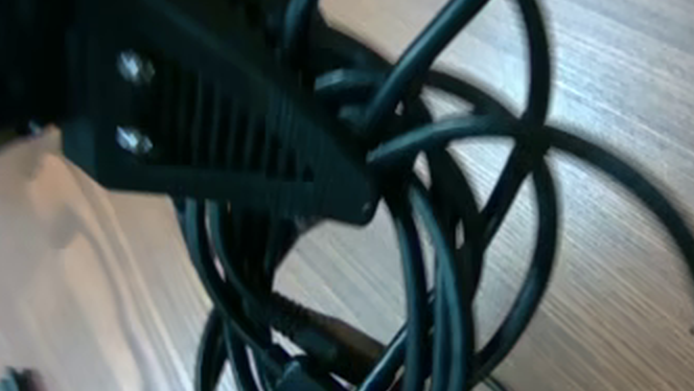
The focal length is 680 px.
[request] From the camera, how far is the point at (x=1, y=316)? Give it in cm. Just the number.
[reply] 68.3
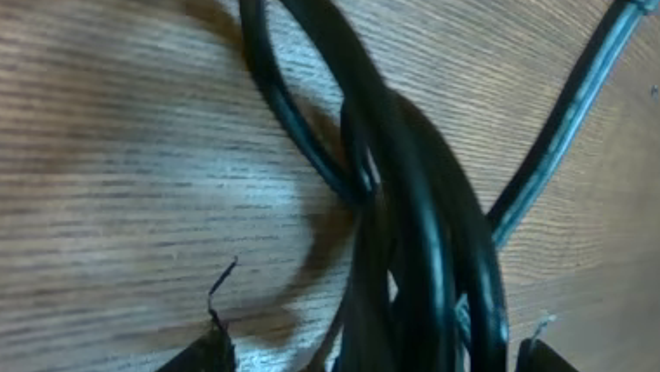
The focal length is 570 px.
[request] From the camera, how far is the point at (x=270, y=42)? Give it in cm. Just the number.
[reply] 12.1
